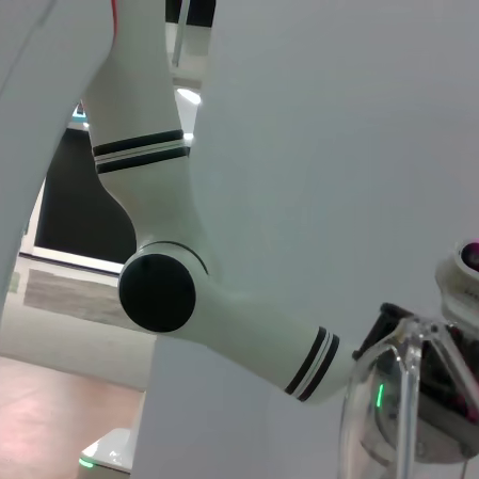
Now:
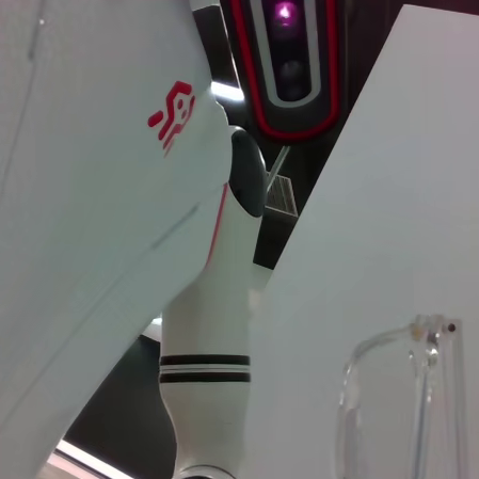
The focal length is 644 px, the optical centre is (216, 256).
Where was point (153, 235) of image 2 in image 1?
[30, 15]
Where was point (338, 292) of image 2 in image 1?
[281, 32]
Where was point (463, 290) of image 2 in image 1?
out of view
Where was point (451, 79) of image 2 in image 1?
out of view
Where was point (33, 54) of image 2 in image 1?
out of view
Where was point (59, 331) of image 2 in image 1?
out of view
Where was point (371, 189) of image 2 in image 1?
out of view
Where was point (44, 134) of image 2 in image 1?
out of view
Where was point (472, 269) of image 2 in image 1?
out of view
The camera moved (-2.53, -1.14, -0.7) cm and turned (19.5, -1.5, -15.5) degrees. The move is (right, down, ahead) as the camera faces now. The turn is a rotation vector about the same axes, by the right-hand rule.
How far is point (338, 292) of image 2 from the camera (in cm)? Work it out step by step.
Same point in image 1: (281, 32)
Lens distortion: small
Without the rotation = (281, 32) rotated by (-19.5, 1.5, 15.5) degrees = (320, 283)
Parallax in x = 320 - 338 = -18 px
Pixels from centre = 320 - 216 = 104 px
Depth = (focal length · move right - pixels from centre · move ahead) / parallax = (644 · (-2.53) - 104 · (-0.7)) / (-18) = (-1629.32 - (-72.8)) / (-18) = -1556.52 / (-18) = 86.5 cm
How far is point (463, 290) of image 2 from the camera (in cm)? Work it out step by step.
Same point in image 1: out of view, so can't triangulate
Depth ≈ 81.8 cm
